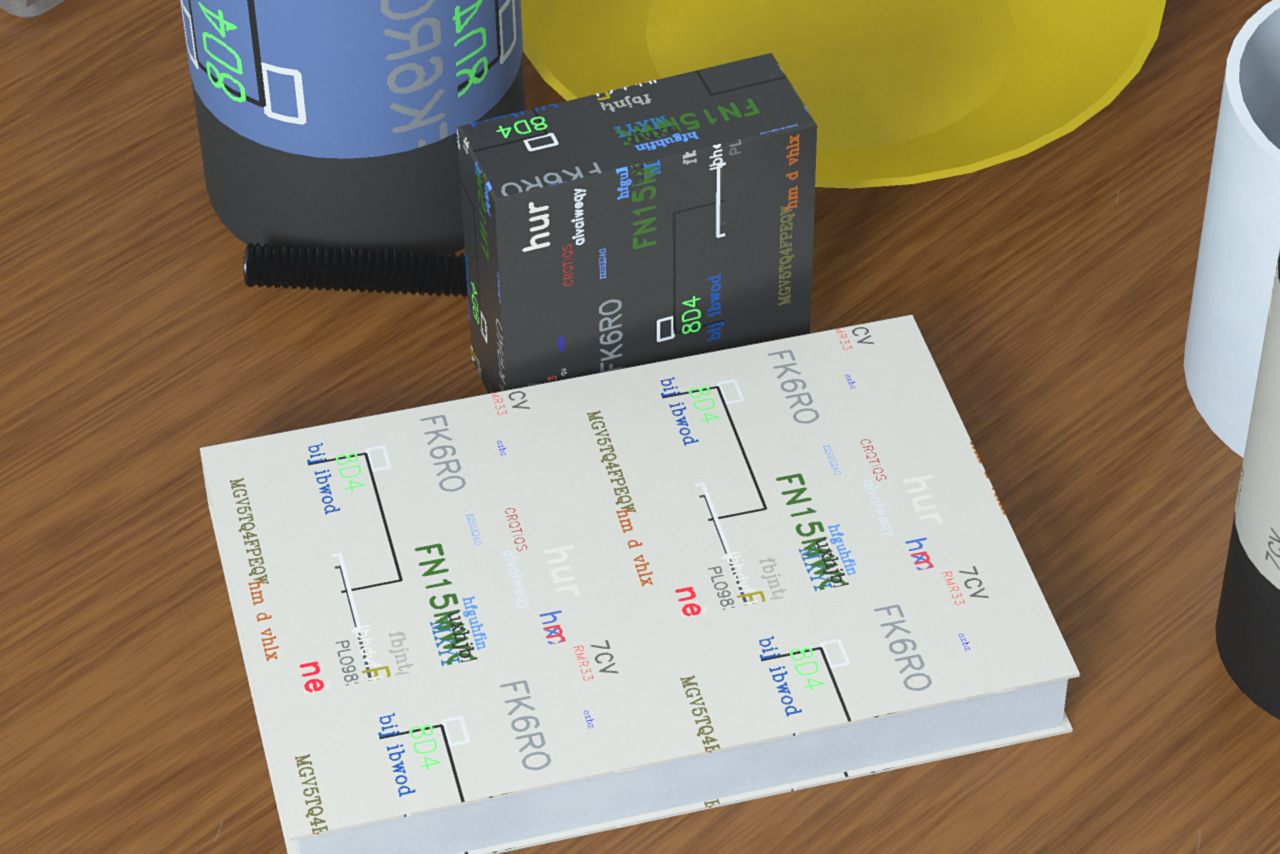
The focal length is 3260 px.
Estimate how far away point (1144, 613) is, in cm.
77.1
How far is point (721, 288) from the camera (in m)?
0.805
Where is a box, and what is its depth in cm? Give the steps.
Location: (639, 225)
Endpoints: (465, 254), (814, 188)
Size in pixels = √((814 - 465)² + (254 - 188)²) = 355 px
Physical size ≈ 8.7 cm
Distance = focal length · physical size / size in pixels = 3260 · 8.7 / 355 = 79.9 cm
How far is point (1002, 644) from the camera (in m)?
0.738
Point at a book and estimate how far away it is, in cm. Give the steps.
Location: (627, 597)
Endpoints: (246, 669), (1010, 526)
Size in pixels = √((1010 - 246)² + (669 - 526)²) = 777 px
Physical size ≈ 18.1 cm
Distance = focal length · physical size / size in pixels = 3260 · 18.1 / 777 = 75.9 cm
